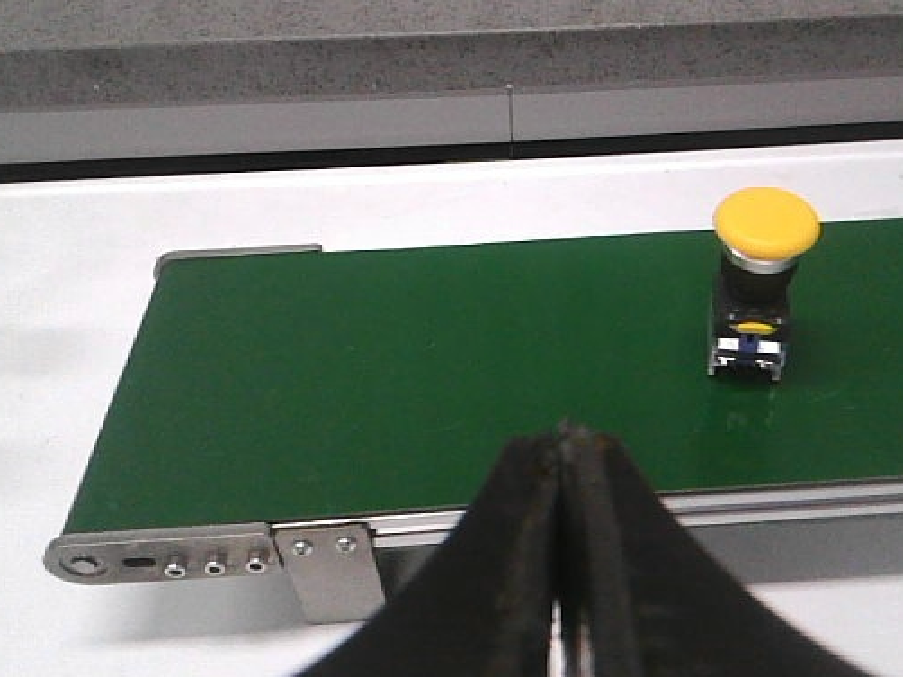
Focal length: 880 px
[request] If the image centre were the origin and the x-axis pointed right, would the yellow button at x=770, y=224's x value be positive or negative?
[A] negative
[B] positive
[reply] [B] positive
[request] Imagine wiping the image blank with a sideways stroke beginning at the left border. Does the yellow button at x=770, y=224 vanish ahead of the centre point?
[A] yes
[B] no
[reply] [B] no
